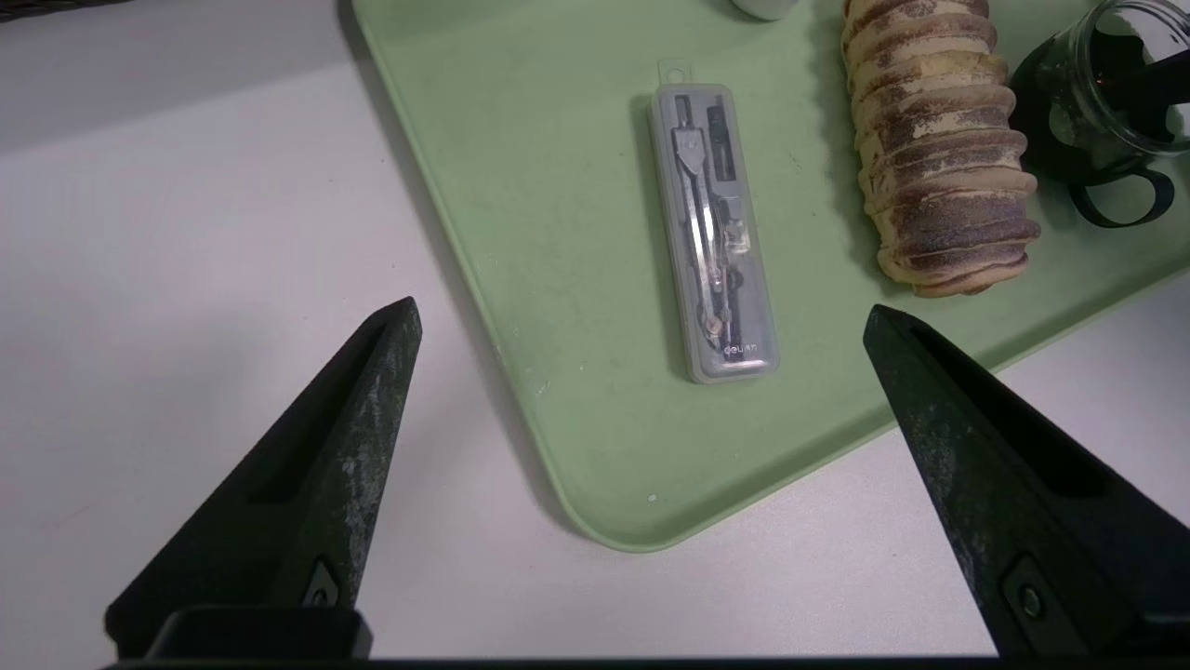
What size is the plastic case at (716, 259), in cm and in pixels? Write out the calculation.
Real size ≈ 12.4 cm
Opposite edges: (686, 84), (737, 378)
Size in pixels = √((737 - 686)² + (378 - 84)²) = 298 px
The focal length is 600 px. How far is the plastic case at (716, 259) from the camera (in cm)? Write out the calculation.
Depth = focal length × real size / size in pixels = 600 × 12.4 / 298 = 25.0 cm
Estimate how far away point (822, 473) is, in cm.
25.0
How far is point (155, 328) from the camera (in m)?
0.208
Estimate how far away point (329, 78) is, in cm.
23.5
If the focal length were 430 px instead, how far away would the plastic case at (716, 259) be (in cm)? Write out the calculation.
Depth = focal length × real size / size in pixels = 430 × 12.4 / 298 = 17.9 cm
